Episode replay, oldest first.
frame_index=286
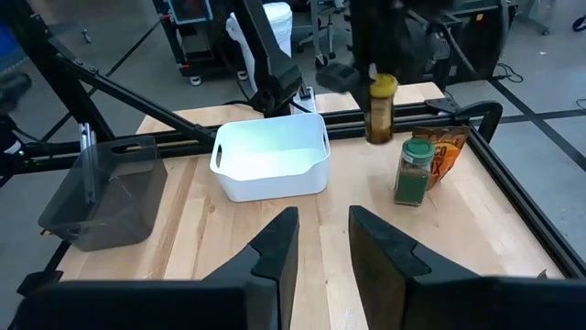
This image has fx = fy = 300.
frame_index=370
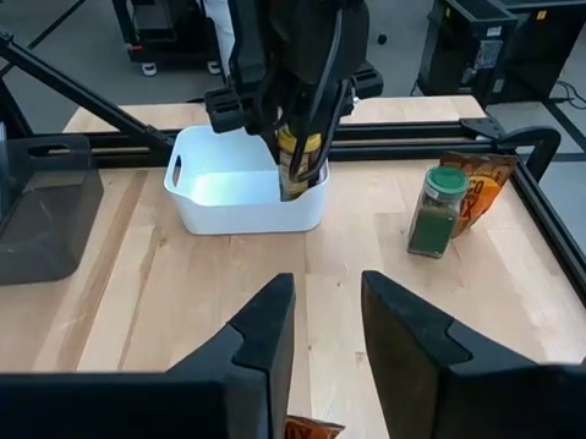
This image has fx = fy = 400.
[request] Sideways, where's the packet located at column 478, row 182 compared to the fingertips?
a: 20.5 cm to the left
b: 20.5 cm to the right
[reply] b
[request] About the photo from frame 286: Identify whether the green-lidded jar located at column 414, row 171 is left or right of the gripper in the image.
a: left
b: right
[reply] b
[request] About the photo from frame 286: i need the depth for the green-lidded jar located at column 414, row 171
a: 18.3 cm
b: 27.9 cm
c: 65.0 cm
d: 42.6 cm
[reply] d
